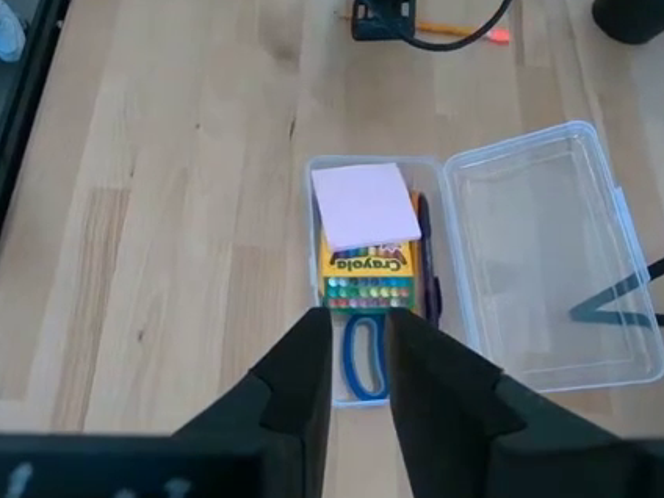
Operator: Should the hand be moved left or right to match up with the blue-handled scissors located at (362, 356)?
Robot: Right!
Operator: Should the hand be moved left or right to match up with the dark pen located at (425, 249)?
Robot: Right!
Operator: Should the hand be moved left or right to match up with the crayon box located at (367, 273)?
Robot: Right!
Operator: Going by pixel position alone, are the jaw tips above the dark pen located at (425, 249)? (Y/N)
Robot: N.
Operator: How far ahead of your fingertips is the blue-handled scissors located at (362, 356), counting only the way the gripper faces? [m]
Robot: The blue-handled scissors located at (362, 356) is 0.265 meters ahead.
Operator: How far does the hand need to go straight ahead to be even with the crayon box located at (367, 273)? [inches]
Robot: Still 10.8 inches.
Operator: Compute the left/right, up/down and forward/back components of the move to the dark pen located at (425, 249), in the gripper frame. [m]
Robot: The TCP reaches the dark pen located at (425, 249) after a tool-frame translation of 0.093 meters right, 0.110 meters down and 0.333 meters forward.
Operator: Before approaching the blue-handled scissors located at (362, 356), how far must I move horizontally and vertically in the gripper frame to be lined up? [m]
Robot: Aligning the claw with the blue-handled scissors located at (362, 356) in the gripper frame takes 0.033 meters right and 0.179 meters down.
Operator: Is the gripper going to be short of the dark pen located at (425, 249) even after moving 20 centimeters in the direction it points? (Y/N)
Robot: Y
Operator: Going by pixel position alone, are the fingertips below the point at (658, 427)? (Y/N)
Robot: N.
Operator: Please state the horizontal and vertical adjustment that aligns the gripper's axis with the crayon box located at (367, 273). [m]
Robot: The sideways and vertical offset from the gripper's axis to the crayon box located at (367, 273) is 0.034 meters right and 0.107 meters down.
